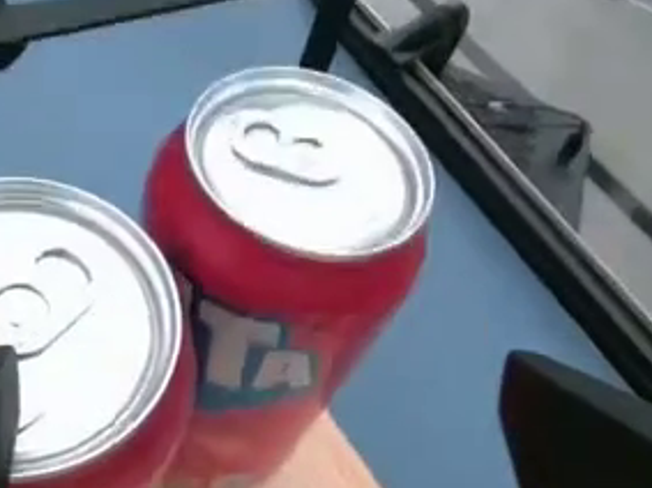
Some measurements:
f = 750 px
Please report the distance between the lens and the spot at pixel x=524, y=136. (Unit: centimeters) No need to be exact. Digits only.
94
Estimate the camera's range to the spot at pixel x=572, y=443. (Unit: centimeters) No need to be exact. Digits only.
9
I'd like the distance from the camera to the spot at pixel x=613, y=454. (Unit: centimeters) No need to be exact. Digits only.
9
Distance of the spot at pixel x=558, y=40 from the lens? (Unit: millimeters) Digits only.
2275
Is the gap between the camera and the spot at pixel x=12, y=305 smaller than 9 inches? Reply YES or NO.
YES
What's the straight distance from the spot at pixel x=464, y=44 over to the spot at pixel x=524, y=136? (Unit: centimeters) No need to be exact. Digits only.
126
